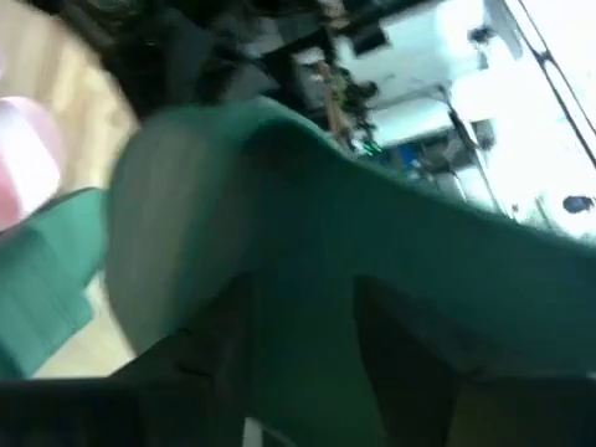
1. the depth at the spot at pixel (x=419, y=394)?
0.074 meters or so.
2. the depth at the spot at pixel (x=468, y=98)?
4.273 meters or so.
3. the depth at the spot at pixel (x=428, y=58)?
4.434 meters or so.
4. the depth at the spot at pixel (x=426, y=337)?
0.073 meters or so.
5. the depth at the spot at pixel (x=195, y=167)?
0.114 meters or so.
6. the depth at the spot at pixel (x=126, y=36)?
0.186 meters or so.
